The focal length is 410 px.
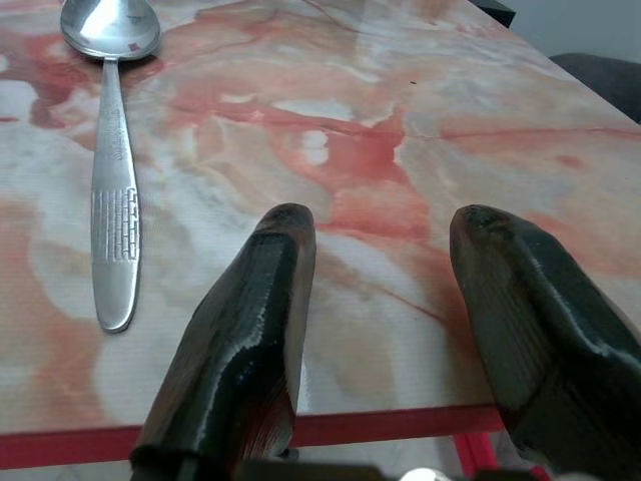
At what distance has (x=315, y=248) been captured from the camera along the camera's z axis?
109 mm

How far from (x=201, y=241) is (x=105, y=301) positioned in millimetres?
28

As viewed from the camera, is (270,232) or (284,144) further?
(284,144)

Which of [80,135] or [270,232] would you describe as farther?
[80,135]

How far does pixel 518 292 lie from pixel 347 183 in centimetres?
8.2

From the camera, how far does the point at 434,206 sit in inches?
5.44

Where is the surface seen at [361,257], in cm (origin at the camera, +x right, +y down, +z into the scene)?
(1.2, 0.7, 11.5)

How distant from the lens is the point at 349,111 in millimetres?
181

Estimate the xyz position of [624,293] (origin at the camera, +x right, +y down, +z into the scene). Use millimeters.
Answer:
(94, 19, 121)

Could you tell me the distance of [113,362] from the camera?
0.085 m

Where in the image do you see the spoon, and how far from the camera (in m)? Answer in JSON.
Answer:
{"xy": [114, 190], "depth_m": 0.119}

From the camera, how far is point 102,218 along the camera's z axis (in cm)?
11.1

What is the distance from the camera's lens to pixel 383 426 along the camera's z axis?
0.298ft

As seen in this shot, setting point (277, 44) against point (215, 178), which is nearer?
point (215, 178)

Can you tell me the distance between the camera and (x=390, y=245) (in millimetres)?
120

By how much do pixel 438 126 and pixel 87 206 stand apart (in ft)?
0.478

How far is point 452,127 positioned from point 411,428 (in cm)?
13.9

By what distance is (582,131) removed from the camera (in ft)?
0.685
